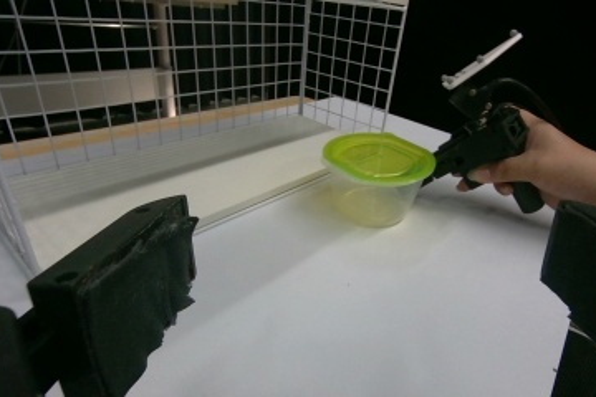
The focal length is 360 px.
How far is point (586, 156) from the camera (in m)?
0.319
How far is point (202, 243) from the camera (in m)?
0.296
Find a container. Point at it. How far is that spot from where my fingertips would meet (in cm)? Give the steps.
Where the fingertips would meet: at (365, 222), depth: about 11.4 cm
Container: at (373, 177), depth: about 31.7 cm
Forward = object depth - fingertip depth = 31.7 - 11.4 = 20.3 cm
Right of the fingertips: about 2.4 cm
Down from the fingertips: about -2.6 cm
Distance = sqrt(forward^2 + right^2 + down^2) = sqrt(20.3^2 + 2.4^2 + (-2.6)^2) = 20.6 cm
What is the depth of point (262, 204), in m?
0.354
